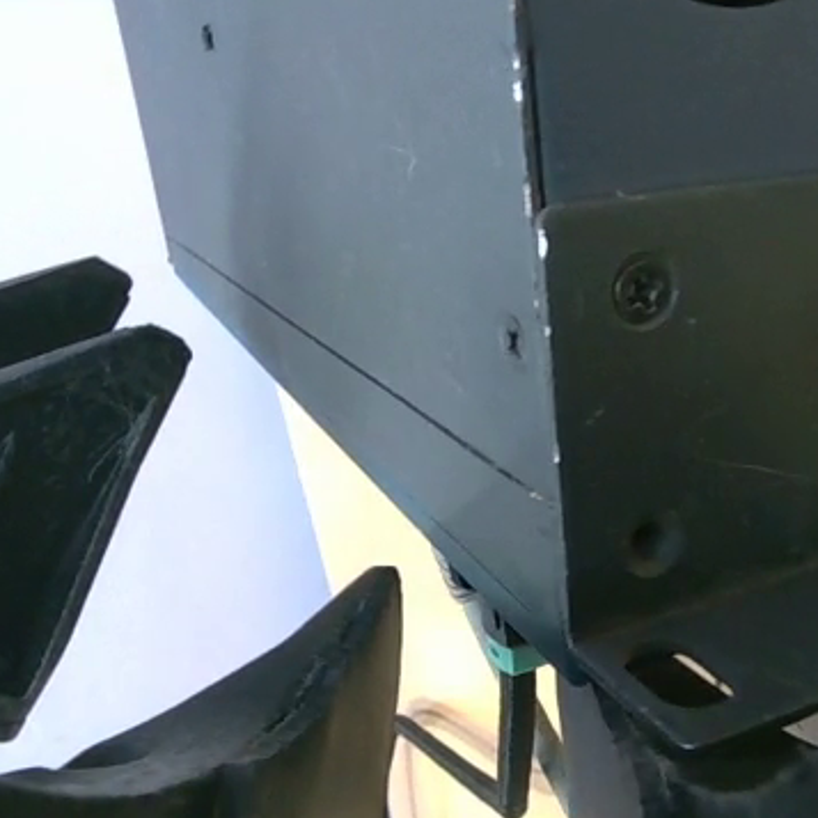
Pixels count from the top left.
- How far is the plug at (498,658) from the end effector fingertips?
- 0.5 in.
